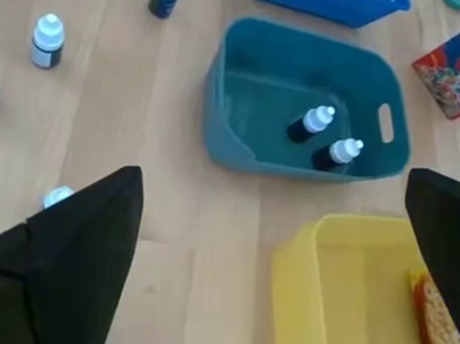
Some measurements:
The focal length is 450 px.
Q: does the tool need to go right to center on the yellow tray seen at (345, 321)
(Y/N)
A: Y
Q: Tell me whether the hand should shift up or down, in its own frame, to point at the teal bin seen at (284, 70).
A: You'd move down.
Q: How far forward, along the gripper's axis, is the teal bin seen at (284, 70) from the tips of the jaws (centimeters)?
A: Around 27 cm to go.
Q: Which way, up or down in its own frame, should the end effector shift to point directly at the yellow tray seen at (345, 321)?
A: Go down.
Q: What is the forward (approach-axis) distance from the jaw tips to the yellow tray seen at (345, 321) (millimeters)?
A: Around 154 mm forward.
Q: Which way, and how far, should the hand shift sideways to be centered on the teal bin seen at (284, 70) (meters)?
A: Close to 0.03 m to the right.
